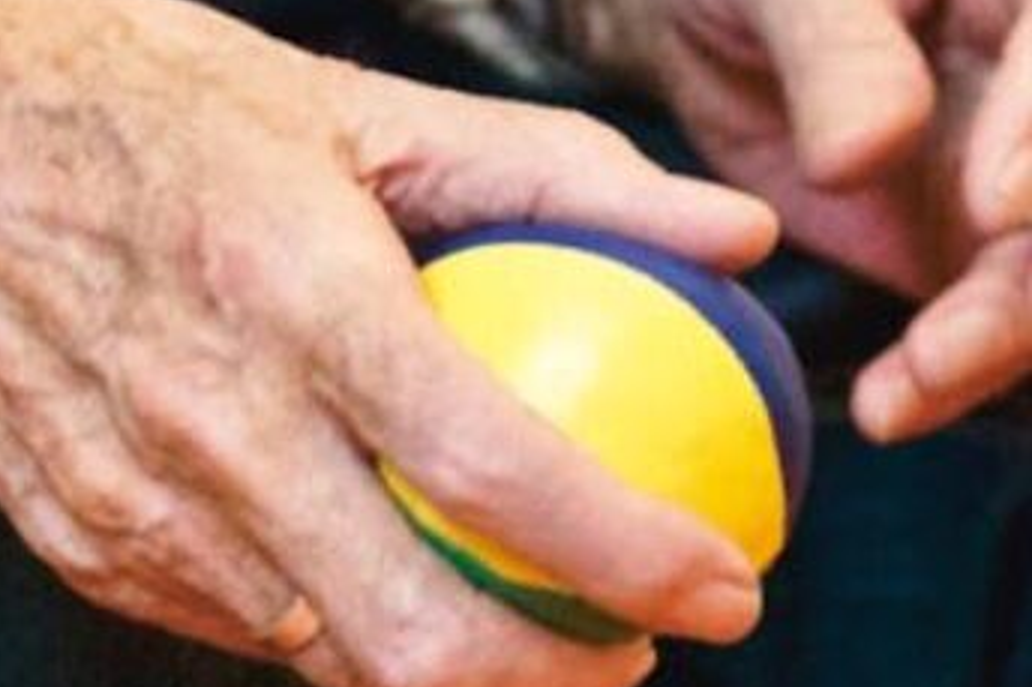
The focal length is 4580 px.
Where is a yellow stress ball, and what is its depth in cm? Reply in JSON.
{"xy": [622, 391], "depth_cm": 63.7}
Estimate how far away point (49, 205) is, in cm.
66.4
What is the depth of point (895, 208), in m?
0.817
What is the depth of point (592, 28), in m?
0.867
